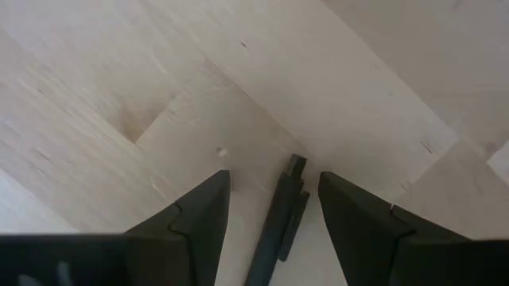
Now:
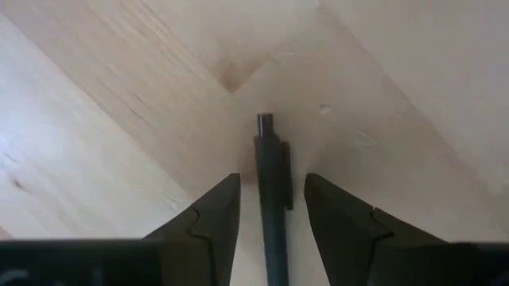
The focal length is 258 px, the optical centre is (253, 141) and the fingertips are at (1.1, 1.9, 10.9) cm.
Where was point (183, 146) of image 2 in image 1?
[86, 195]
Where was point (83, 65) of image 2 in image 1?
out of view
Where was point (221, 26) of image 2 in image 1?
[117, 82]
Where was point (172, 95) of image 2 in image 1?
[74, 148]
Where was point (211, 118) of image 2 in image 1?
[114, 167]
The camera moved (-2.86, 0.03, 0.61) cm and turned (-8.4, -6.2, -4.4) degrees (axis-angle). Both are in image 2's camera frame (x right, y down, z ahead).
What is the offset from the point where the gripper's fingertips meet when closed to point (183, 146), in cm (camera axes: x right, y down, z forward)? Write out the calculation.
Match in image 1: (86, 195)
Lens distortion: small
With the camera's turn undone = (86, 195) rotated by (8.4, 6.2, 4.4) degrees = (123, 143)
Shift in x = 123 - 183 = -60 px
Pixels from centre = 123 - 253 = -130 px
Depth = (focal length × move right - pixels from centre × move ahead) / shift = (258 × (-2.86) - (-130) × 0.61) / (-60) = (-737.88 - (-79.3)) / (-60) = -658.58 / (-60) = 11.0 cm
Right of the camera = (x - centre x) × depth / focal length = (183 - 253) × 11.0 / 258 = -3.0 cm
Down from the camera = (y - centre y) × depth / focal length = (146 - 141) × 11.0 / 258 = 0.2 cm
From the fingertips = (right, down, depth) - fingertips = (-3.0, 0.2, 11.0) - (1.1, 1.9, 10.9) = (-4.1, -1.7, 0.1) cm
Is that point where the fingertips would close? maybe
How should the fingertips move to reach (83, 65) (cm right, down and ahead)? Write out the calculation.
Match in image 1: out of view, so can't triangulate
Depth ≈ 10.8 cm
Right of the camera ≈ -7.3 cm
Down from the camera ≈ -3.2 cm
From the fingertips = (right, down, depth) - fingertips = (-7.3, -3.2, 10.8) - (1.1, 1.9, 10.9) = (-8.4, -5.1, -0.1) cm
Is that point where the fingertips would close? no
